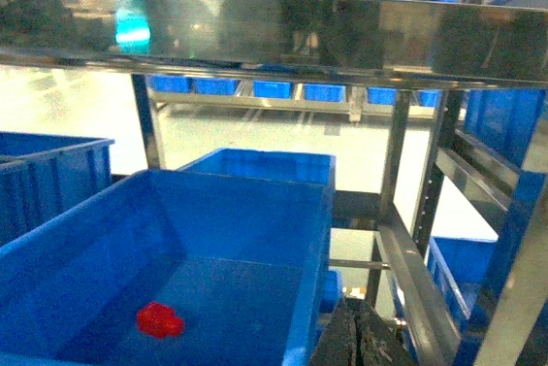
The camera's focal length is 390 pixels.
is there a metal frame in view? Yes, there is.
How much does the object at 160,319 measure along its longest side? Answer in millimeters. A rough figure will do. Just the number. 66
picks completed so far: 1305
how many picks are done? 1305 picks have been completed so far.
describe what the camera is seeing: A large blue bin with a small red item on its floor, surrounded by metal framing and more blue bins, with part of the gripper at the bottom edge.
